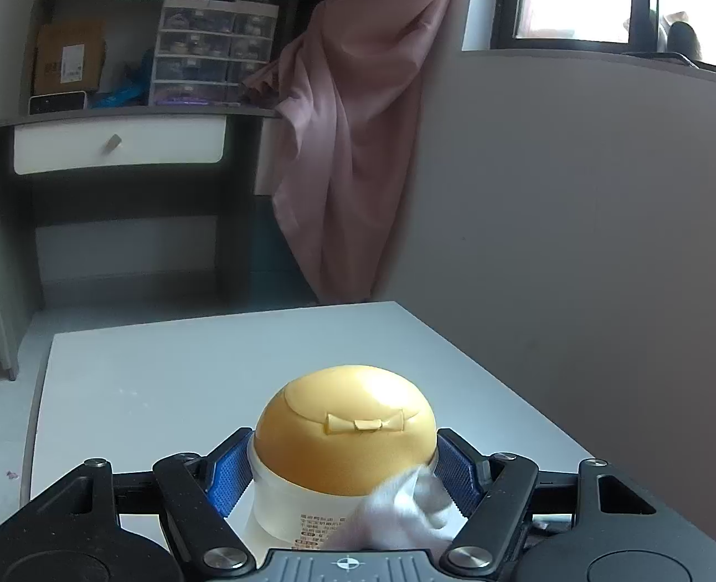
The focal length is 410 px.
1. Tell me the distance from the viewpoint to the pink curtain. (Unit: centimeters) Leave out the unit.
141.0
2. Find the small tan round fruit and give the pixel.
not in frame
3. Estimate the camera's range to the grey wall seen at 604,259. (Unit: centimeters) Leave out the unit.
79.4
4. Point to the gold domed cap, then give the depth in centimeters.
346,442, 11.6 cm
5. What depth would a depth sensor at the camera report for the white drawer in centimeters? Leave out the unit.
111.3
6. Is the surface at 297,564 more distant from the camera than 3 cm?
yes
